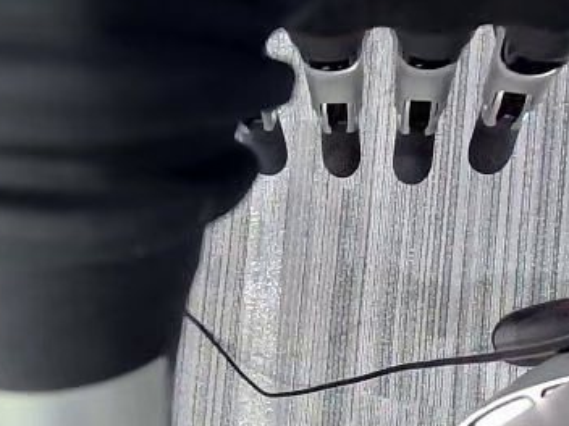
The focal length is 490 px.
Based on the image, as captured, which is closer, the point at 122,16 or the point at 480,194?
the point at 122,16

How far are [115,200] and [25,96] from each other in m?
0.013

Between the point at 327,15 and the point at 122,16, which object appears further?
the point at 327,15

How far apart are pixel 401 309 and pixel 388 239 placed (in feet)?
0.303

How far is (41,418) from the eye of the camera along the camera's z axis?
0.217 feet

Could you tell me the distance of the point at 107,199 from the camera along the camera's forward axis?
0.052m

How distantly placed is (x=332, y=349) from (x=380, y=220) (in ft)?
0.616

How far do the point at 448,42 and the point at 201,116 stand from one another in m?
0.077

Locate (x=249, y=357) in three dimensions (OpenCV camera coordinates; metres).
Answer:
(-0.050, 0.210, 0.699)

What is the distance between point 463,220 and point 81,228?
599 millimetres

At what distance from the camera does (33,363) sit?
63 millimetres

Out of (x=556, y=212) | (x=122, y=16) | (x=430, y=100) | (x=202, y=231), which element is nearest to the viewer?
(x=122, y=16)

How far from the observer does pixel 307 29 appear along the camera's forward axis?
0.090m

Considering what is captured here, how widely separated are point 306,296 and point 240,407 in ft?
0.646

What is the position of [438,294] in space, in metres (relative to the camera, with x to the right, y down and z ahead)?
(0.197, 0.104, 0.601)

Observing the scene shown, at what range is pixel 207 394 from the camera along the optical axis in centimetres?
72.5

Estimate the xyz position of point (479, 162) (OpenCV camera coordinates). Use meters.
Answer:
(0.079, -0.021, 0.193)

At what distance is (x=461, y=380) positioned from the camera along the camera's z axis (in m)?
0.580

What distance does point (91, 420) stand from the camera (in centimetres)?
6.6

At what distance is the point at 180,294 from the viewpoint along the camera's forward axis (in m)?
0.066

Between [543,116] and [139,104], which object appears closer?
[139,104]

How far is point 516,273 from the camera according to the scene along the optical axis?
1.876 ft

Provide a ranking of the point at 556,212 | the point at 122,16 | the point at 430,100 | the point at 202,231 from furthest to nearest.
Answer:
1. the point at 556,212
2. the point at 430,100
3. the point at 202,231
4. the point at 122,16
